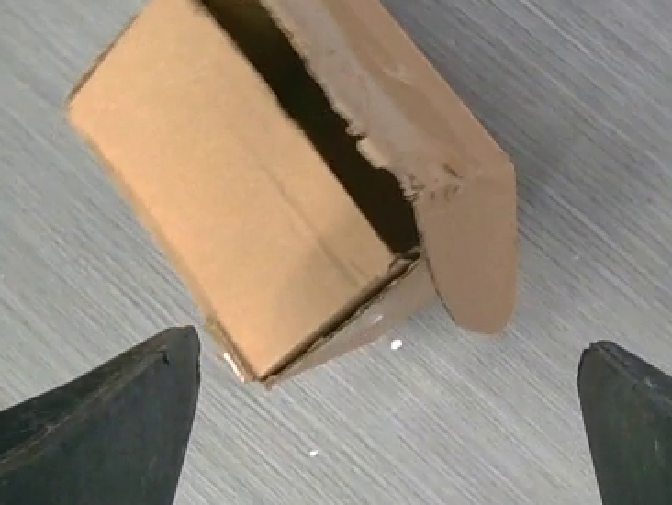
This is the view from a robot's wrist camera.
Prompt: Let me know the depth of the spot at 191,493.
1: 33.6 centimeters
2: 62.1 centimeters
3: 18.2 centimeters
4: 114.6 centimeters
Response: 1

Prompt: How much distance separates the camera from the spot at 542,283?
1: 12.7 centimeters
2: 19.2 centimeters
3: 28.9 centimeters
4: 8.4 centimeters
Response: 3

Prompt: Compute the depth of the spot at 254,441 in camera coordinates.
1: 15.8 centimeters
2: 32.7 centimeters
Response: 2

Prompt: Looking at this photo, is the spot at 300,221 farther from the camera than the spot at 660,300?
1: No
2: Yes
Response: 1

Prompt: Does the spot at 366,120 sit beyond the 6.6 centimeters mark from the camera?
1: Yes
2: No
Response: 1

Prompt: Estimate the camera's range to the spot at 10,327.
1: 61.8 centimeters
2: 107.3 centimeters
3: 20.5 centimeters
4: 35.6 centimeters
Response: 4

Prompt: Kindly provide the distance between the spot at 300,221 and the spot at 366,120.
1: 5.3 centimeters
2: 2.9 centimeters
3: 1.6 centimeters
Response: 1

